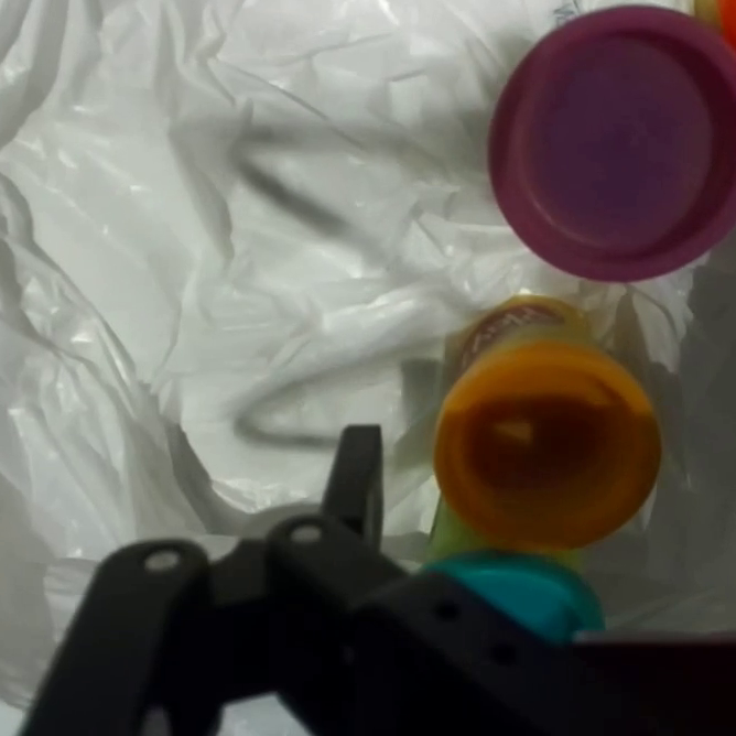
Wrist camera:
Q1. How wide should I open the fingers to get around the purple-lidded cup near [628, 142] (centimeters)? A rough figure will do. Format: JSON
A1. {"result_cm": 5}

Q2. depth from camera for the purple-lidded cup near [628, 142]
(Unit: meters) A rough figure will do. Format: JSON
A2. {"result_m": 0.15}

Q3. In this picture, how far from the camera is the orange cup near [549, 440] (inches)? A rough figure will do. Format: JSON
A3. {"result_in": 7}

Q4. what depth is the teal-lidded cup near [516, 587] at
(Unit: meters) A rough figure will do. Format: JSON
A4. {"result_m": 0.18}

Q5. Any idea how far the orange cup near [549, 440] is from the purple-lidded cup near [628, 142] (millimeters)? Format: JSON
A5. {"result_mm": 67}

